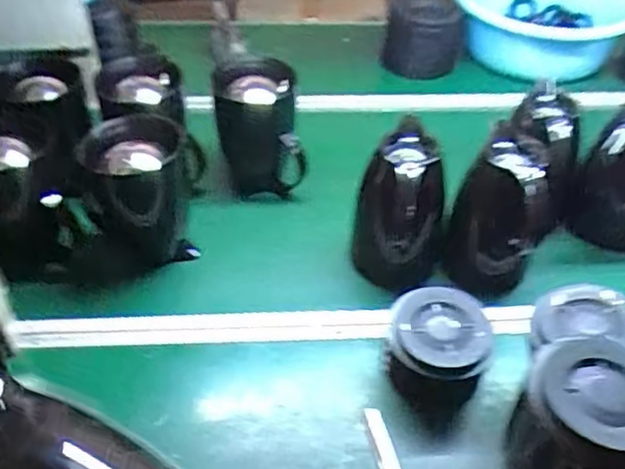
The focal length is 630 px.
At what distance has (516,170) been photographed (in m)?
0.749

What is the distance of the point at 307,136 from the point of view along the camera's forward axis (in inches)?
46.34

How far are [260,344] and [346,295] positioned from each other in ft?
0.566

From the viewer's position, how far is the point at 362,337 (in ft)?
2.676

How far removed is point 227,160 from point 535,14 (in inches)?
28.02

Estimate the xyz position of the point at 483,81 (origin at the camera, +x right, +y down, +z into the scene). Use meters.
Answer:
(0.349, -0.312, 1.283)

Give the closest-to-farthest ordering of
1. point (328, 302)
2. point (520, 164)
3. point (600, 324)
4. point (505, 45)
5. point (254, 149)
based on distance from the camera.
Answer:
point (600, 324) < point (520, 164) < point (328, 302) < point (254, 149) < point (505, 45)

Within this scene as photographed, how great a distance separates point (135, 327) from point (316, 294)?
0.889 feet

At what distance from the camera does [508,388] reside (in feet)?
2.456

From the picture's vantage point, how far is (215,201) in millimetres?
1022

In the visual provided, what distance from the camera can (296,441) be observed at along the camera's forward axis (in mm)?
712

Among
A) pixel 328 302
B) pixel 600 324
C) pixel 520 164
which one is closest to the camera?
pixel 600 324

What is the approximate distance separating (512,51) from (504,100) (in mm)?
97

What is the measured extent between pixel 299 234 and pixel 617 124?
1.542ft

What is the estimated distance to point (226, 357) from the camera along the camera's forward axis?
2.609 ft

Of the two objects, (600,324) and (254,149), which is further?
(254,149)

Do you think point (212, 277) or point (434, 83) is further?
point (434, 83)

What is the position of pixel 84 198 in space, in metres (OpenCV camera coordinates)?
(-0.324, -0.051, 0.897)

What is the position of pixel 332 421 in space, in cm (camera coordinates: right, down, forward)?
(2.3, 21.4, 72.2)

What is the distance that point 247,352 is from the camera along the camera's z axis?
0.799m

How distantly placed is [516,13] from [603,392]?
3.008 feet

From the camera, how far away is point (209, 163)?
1.062m

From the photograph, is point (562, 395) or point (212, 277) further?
point (212, 277)
